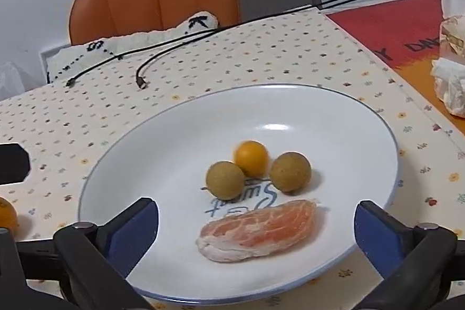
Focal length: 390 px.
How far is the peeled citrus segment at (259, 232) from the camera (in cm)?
21.9
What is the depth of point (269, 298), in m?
0.194
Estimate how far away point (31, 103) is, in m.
0.522
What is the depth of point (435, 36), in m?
0.454
